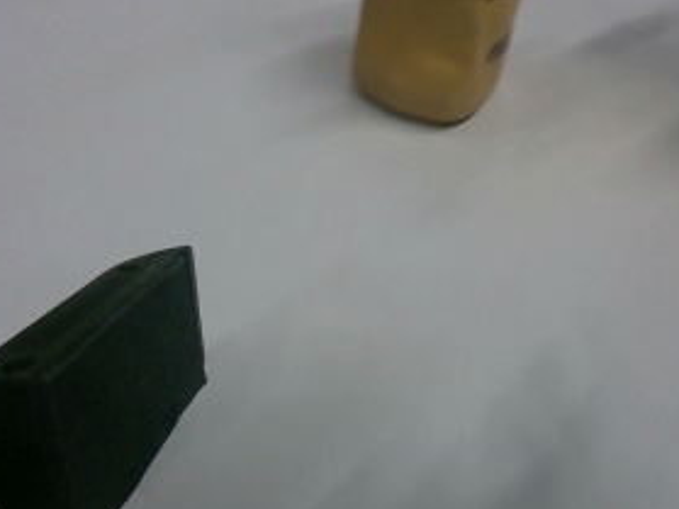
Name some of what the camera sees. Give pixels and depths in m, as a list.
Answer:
- holder [441,35]: 0.213 m

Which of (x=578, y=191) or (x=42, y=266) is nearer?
(x=42, y=266)

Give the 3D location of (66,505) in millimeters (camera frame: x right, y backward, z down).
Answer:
(-31, -65, 29)

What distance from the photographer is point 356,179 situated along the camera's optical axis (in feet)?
0.70

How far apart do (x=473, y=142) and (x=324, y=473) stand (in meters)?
0.16

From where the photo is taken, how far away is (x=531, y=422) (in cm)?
14.5

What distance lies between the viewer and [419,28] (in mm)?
214

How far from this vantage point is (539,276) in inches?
7.18

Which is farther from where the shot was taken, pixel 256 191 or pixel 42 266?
pixel 256 191

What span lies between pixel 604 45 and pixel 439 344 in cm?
26.3

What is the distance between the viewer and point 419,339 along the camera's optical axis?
16.3 cm

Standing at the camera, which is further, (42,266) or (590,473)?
(42,266)

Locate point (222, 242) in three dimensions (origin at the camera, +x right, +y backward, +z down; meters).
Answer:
(-0.039, -0.188, -0.004)

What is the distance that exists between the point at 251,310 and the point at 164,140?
0.318 ft

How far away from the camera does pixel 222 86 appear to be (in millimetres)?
257

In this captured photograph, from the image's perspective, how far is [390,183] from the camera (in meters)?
0.21

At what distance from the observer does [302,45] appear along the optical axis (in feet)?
0.95

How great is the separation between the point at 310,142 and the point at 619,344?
14.6cm
